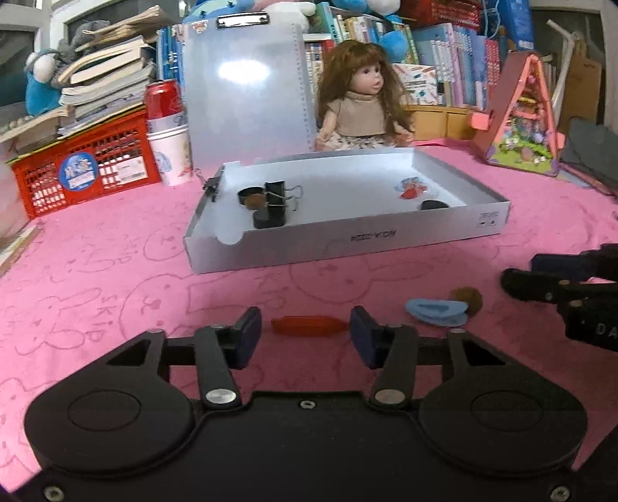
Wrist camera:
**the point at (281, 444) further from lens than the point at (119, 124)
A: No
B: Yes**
A

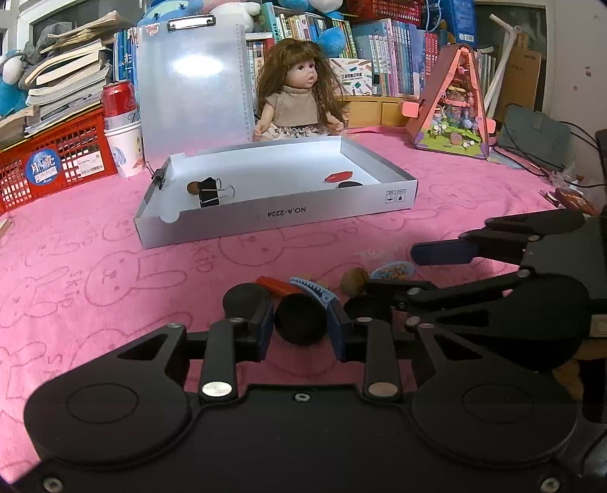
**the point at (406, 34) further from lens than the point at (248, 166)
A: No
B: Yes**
B

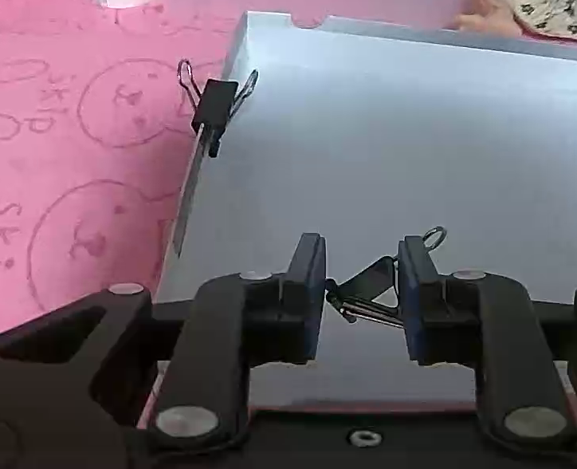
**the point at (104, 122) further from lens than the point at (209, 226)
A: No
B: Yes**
B

